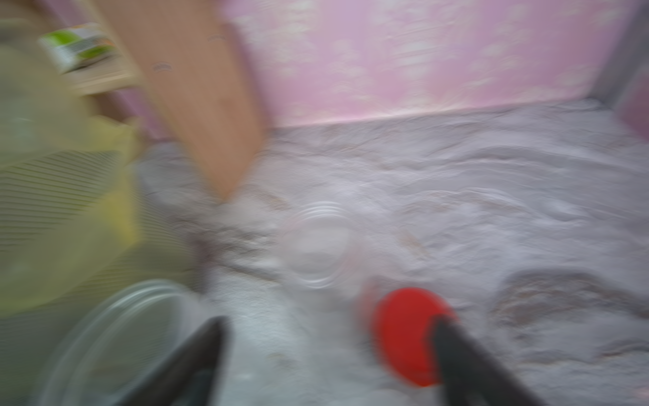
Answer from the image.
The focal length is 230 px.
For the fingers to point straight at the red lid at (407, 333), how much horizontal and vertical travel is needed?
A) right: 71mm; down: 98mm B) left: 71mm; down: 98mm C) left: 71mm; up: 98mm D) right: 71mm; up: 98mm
A
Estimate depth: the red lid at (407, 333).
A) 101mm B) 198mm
B
